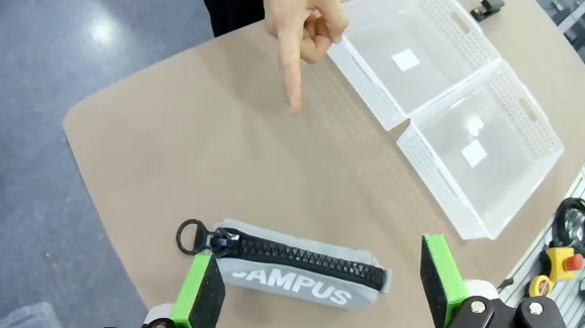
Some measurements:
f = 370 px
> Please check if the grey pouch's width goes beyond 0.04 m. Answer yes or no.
yes
